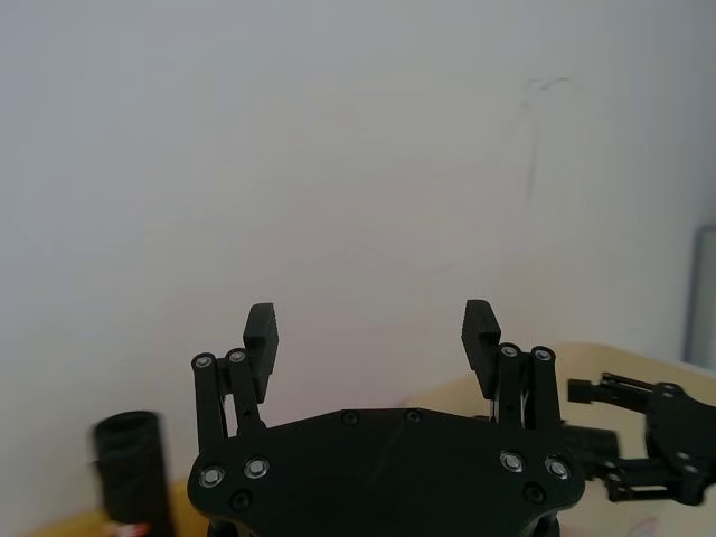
Let me know the depth of the surface at [414, 472].
=> 10.2 centimetres
how far away is the surface at [58, 157] from the surface at [308, 142]
=> 19.6 centimetres
How much larger is the depth of the surface at [304, 62] than that of the surface at [335, 515]?
=> 29.6 centimetres
Which of the surface at [308, 142] and the surface at [58, 157] is at the front, depth-wise?
=> the surface at [58, 157]
Work out how far the surface at [399, 490] is from the camera's viewpoint.
=> 9.8 centimetres
From where this photo was taken, how far away is the surface at [647, 107]?
=> 67.7 centimetres
Estimate, in the real 3D scene, the distance from the surface at [647, 107] to the surface at [335, 515].
=> 80.1 centimetres
Please estimate how far the surface at [414, 472] lies from the surface at [304, 62].
=> 37.4 centimetres
